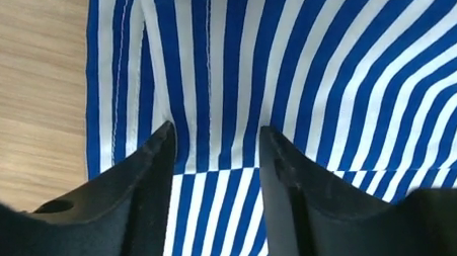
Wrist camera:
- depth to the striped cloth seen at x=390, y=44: 13 centimetres
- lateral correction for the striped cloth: right by 6 centimetres
